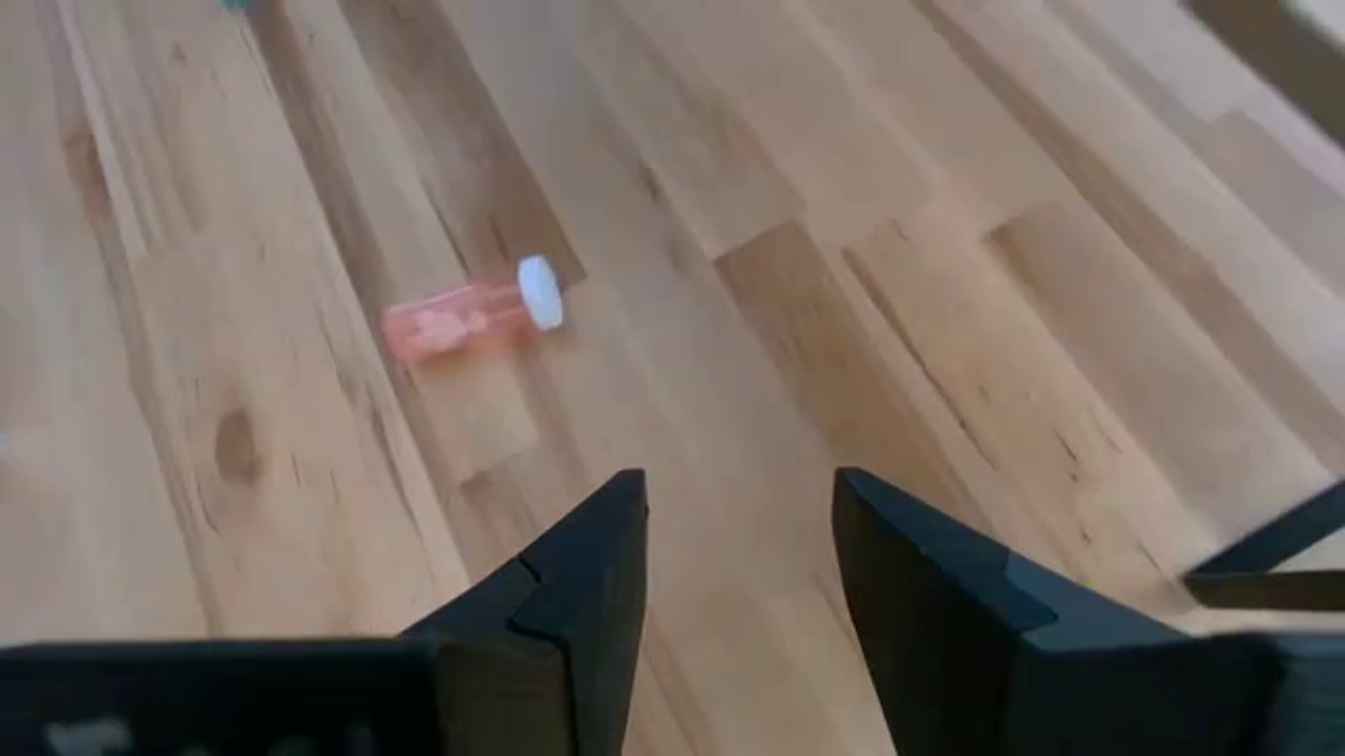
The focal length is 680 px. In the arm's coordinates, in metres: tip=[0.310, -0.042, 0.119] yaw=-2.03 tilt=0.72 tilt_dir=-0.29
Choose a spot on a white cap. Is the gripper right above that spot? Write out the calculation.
White cap: pixel (539, 286)
Going straight down, the gripper lands at: (773, 563)
Error right in the image ≈ -0.080 m
Error up in the image ≈ 0.097 m
Image right, in the arm's axes = (cos(yaw), sin(yaw)) = (cos(-2.03), sin(-2.03)) = (-0.443, -0.896)
Image up, in the arm's axes = (-sin(yaw), cos(yaw)) = (0.896, -0.443)
Move = error right * image right + error up * image up = -0.080 * (-0.443, -0.896) + 0.097 * (0.896, -0.443) = (0.122, 0.029) m
Goal = tip + move = (0.310, -0.042) + (0.122, 0.029) = (0.432, -0.013) m
Length of the move = sqrt(0.122^2 + 0.029^2) = 0.125 m
Lined up (within 0.02 m)? 0.125 >= 0.02, so no
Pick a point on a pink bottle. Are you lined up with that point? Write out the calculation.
Pink bottle: pixel (488, 311)
Going straight down, the gripper lands at: (773, 563)
Error right in the image ≈ -0.108 m
Error up in the image ≈ 0.096 m
Image right, in the arm's axes = (cos(yaw), sin(yaw)) = (cos(-2.03), sin(-2.03)) = (-0.443, -0.896)
Image up, in the arm's axes = (-sin(yaw), cos(yaw)) = (0.896, -0.443)
Move = error right * image right + error up * image up = -0.108 * (-0.443, -0.896) + 0.096 * (0.896, -0.443) = (0.134, 0.054) m
Goal = tip + move = (0.310, -0.042) + (0.134, 0.054) = (0.444, 0.012) m
Length of the move = sqrt(0.134^2 + 0.054^2) = 0.144 m
Lined up (within 0.02 m)? 0.144 >= 0.02, so no
